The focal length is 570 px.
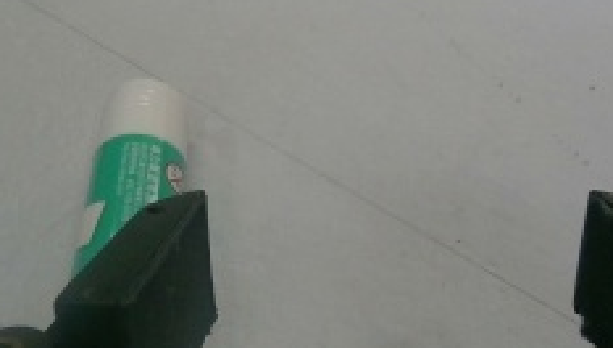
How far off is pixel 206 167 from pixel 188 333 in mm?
105

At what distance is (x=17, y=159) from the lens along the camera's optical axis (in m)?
0.196

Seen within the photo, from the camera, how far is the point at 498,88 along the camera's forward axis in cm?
20.8

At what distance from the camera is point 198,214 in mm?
94

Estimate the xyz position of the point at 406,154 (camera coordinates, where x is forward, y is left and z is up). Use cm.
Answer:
(18.7, -3.3, 0.6)

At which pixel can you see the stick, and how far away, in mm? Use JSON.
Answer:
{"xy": [127, 164], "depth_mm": 154}

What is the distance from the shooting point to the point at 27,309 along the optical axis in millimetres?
156

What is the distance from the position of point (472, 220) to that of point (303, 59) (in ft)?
0.315

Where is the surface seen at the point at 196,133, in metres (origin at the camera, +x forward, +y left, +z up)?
(0.200, 0.037, 0.014)

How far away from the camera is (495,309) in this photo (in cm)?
14.7

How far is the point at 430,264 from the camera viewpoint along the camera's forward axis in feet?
0.518

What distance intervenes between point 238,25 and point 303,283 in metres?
0.129

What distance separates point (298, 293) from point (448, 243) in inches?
1.79

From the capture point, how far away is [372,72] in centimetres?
21.8

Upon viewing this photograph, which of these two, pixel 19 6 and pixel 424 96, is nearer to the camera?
pixel 424 96

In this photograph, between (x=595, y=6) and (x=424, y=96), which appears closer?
(x=424, y=96)

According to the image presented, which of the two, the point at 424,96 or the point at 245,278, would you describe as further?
the point at 424,96

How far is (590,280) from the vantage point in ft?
0.299
